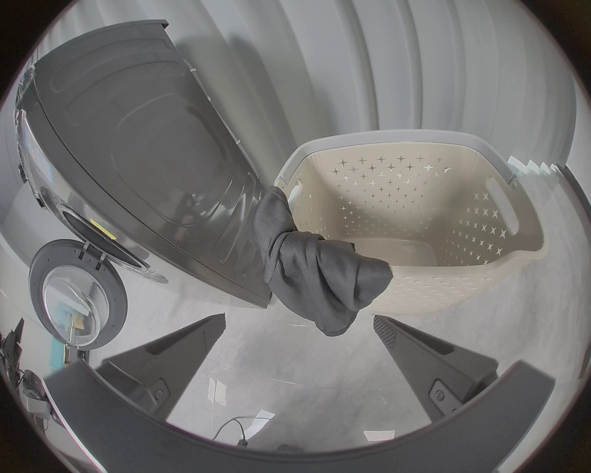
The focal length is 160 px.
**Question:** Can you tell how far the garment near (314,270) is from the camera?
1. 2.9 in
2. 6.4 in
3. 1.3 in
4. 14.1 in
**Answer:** 2

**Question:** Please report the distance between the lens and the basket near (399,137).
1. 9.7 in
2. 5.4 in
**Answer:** 1

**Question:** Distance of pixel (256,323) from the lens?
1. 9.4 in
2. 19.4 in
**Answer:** 2

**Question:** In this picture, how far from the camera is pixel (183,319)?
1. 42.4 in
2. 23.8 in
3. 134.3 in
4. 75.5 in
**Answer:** 2

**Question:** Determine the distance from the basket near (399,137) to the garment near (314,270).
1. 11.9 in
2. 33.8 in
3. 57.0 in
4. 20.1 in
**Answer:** 1

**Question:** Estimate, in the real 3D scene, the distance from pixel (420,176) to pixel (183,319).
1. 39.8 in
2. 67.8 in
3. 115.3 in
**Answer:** 1

